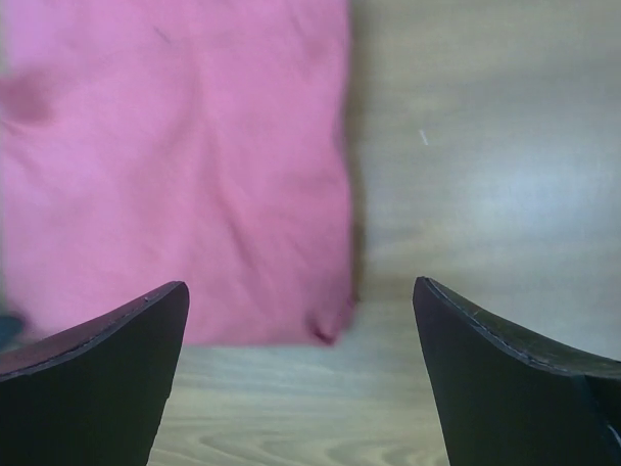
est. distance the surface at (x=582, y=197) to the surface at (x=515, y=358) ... 0.17 m.
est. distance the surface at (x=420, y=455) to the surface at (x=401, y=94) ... 0.21 m.
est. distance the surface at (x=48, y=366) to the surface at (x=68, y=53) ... 0.30 m.
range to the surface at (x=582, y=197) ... 0.21 m.
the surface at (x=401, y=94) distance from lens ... 0.23 m.
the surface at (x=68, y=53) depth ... 0.30 m.
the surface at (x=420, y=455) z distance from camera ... 0.23 m.
